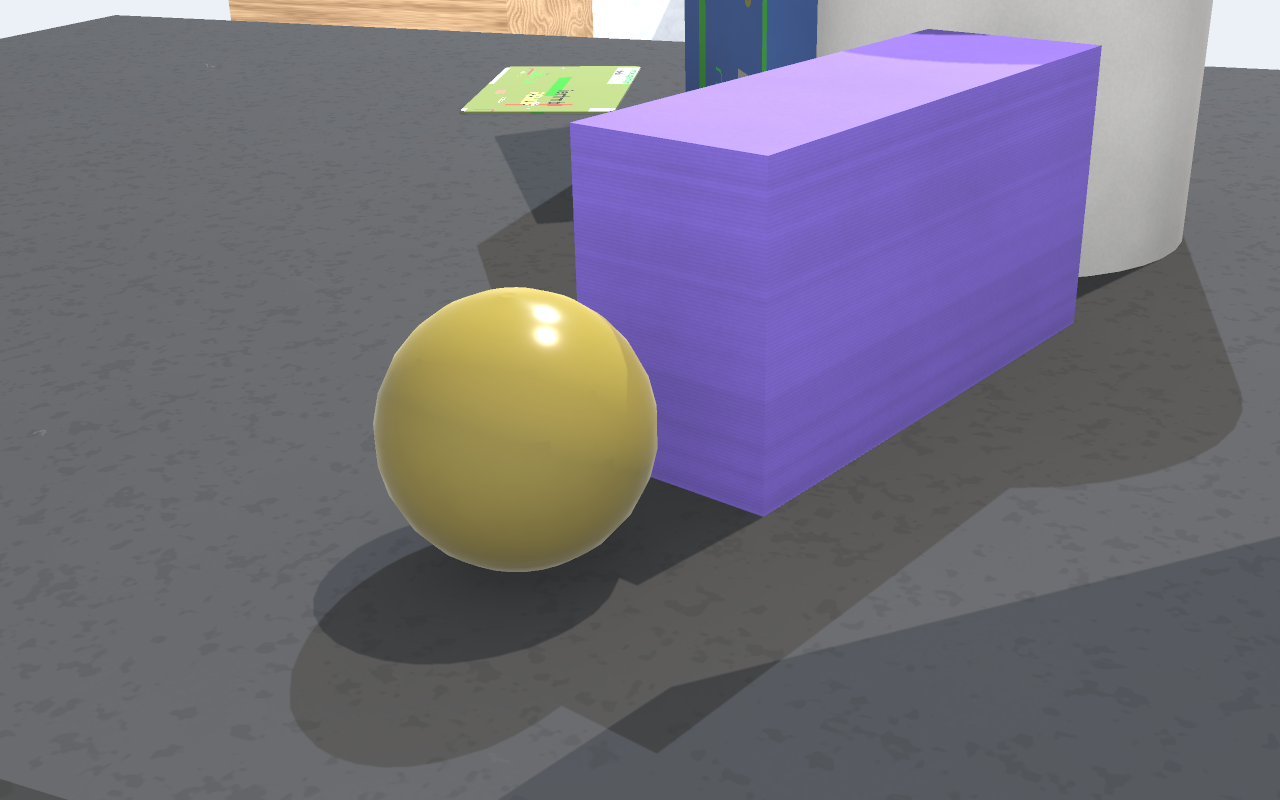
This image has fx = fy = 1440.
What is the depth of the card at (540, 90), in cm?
53.3
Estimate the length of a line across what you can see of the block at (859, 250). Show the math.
True span ≈ 6.8 cm
Opposite edges: (810, 60), (905, 427)
Span in pixels = √((905 − 810)² + (427 − 60)²) = 379 px
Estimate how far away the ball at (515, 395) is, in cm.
19.3
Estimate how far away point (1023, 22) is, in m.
0.300
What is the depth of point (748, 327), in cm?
21.0
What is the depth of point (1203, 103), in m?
0.487
